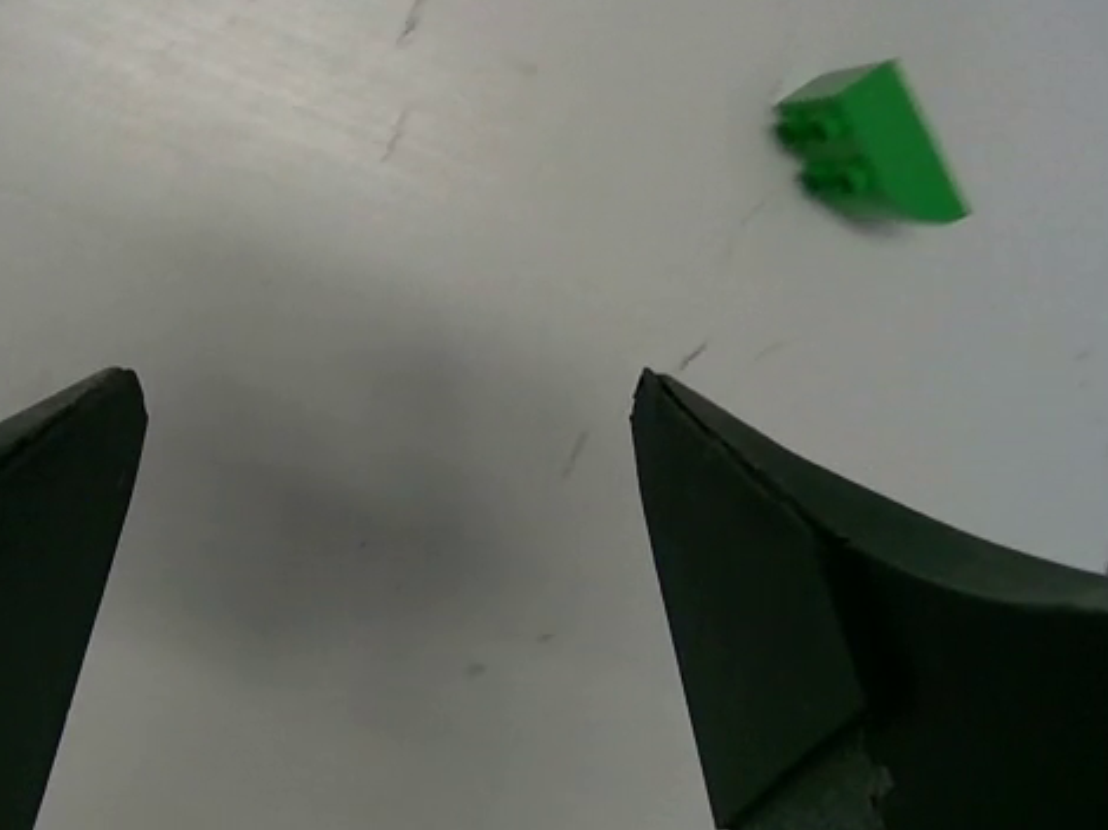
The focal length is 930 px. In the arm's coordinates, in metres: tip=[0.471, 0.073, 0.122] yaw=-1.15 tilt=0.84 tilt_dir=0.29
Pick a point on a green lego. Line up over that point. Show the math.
Green lego: at (871, 145)
Going straight down, the gripper lands at: (345, 328)
Offset right in the image ≈ 0.135 m
Offset up in the image ≈ 0.050 m
Image right, in the arm's axes = (cos(yaw), sin(yaw)) = (cos(-1.15), sin(-1.15)) = (0.408, -0.913)
Image up, in the arm's axes = (-sin(yaw), cos(yaw)) = (0.913, 0.408)
Move = offset right × image right + offset up × image up = 0.135 × (0.408, -0.913) + 0.050 × (0.913, 0.408) = (0.101, -0.103) m
Goal = tip + move = (0.471, 0.073) + (0.101, -0.103) = (0.572, -0.030) m
Length of the move = √(0.101² + (-0.103)²) = 0.144 m
Lined up before the move (within 0.02 m)? 0.144 ≥ 0.02, so no
